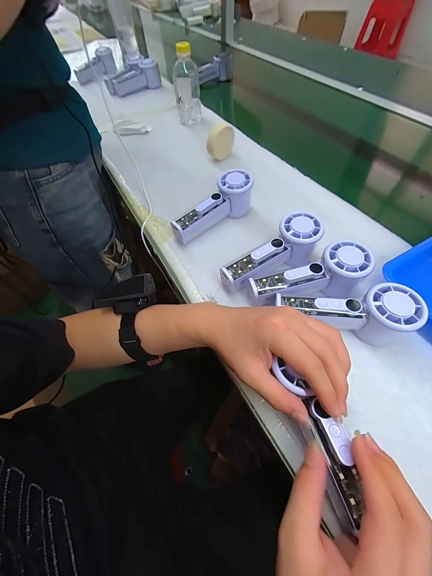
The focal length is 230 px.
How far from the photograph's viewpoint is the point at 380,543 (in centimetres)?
14.2

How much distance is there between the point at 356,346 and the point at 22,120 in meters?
0.544

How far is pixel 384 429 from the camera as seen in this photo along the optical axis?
0.239 m

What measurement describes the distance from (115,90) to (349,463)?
3.425 ft

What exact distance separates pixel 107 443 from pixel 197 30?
5.672 ft

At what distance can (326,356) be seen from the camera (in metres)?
0.204

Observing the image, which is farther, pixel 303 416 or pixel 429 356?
pixel 429 356

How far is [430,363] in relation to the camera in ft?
0.887

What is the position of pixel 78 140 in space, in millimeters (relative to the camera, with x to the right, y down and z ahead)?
(-235, -252, 400)

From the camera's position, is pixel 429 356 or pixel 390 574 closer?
pixel 390 574

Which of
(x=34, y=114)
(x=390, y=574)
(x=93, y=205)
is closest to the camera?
(x=390, y=574)

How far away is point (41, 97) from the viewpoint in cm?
33.8

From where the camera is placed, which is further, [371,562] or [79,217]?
[79,217]

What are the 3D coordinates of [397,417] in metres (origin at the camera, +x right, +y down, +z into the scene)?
(0.190, 0.136, 0.244)

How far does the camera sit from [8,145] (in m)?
0.331

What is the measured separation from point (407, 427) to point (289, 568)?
17.2 centimetres

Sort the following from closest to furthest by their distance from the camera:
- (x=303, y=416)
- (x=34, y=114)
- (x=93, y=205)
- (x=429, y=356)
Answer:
(x=303, y=416), (x=429, y=356), (x=34, y=114), (x=93, y=205)

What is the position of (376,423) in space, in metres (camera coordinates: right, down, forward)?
(0.166, 0.140, 0.241)

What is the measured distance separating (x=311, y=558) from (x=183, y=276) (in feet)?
0.971

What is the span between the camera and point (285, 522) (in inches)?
6.93

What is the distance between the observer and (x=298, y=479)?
7.31 inches

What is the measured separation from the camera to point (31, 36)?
27.5cm

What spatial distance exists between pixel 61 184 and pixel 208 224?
0.265m
